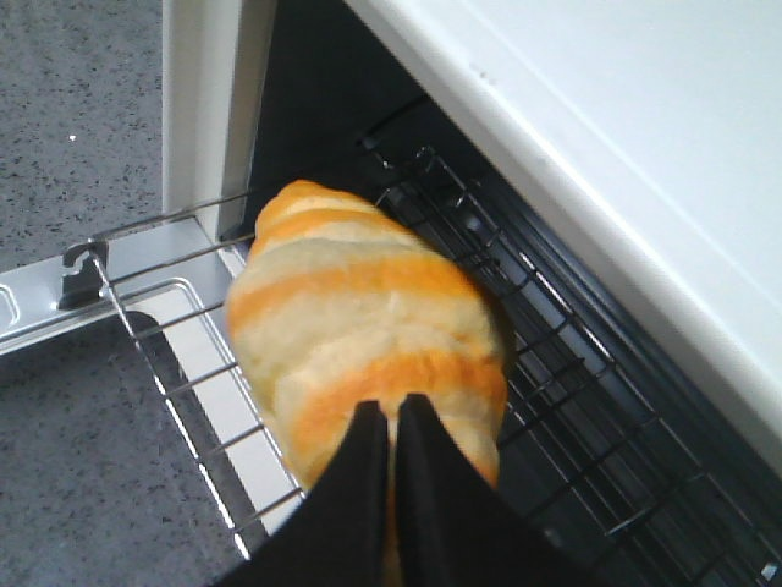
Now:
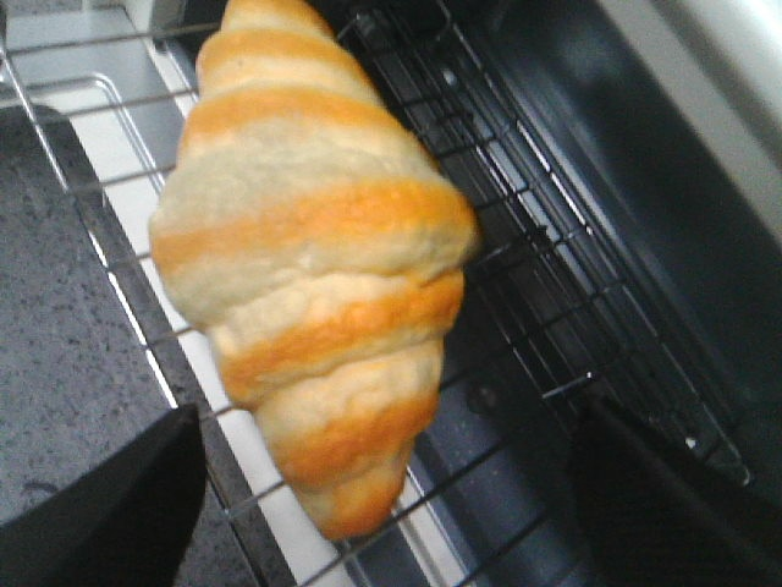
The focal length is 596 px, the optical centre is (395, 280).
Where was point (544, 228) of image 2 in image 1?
[582, 360]
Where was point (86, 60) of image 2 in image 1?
[169, 272]
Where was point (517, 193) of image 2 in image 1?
[557, 330]
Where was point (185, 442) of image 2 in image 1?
on the gripper
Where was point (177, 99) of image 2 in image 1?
hidden
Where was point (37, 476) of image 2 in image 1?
out of view
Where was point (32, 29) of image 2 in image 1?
[126, 252]
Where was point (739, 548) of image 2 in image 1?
on the gripper
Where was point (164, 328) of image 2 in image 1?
[243, 496]
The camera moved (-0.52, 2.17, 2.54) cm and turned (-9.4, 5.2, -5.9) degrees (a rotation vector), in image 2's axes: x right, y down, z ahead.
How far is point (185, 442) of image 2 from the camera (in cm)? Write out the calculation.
Match in image 1: it moves with the camera, so can't triangulate
Depth ≈ 9.8 cm
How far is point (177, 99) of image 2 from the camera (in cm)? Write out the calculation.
Match in image 1: hidden, so can't triangulate
Depth ≈ 21.6 cm
